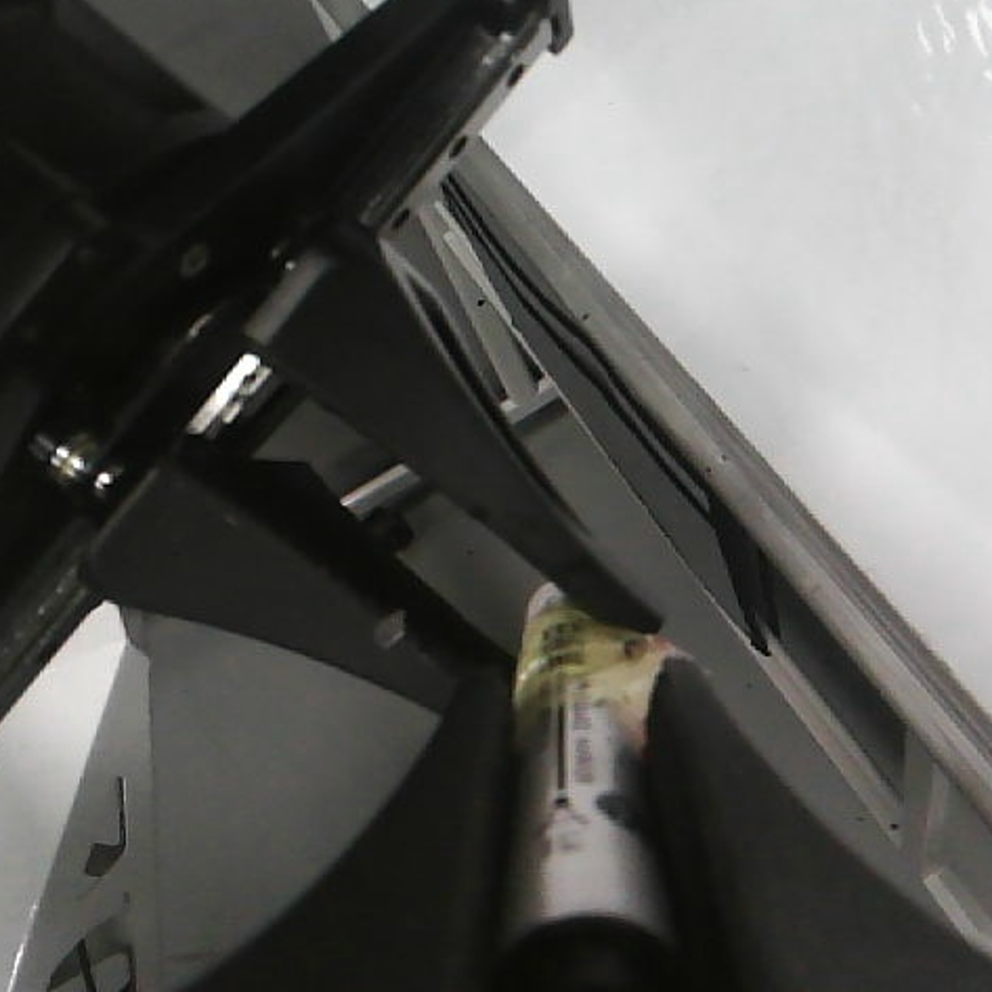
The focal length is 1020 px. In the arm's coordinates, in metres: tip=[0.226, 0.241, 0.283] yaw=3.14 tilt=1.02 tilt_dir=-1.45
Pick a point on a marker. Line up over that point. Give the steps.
Marker: at (586, 783)
Spot straight below the gripper: (589, 746)
Offset right in the image: about 0.004 m
Offset up in the image: about -0.012 m
Image right, in the arm's axes = (cos(yaw), sin(yaw)) = (cos(3.14), sin(3.14)) = (-1.000, 0.002)
Image up, in the arm's axes = (-sin(yaw), cos(yaw)) = (-0.002, -1.000)
Move = offset right * image right + offset up * image up = 0.004 * (-1.000, 0.002) + (-0.012) * (-0.002, -1.000) = (-0.004, 0.012) m
New position = tip + move = (0.226, 0.241) + (-0.004, 0.012) = (0.222, 0.253) m
Distance to move = sqrt((-0.004)^2 + 0.012^2) = 0.013 m
Lined up to begin with (within 0.02 m)? 0.013 < 0.02, so yes
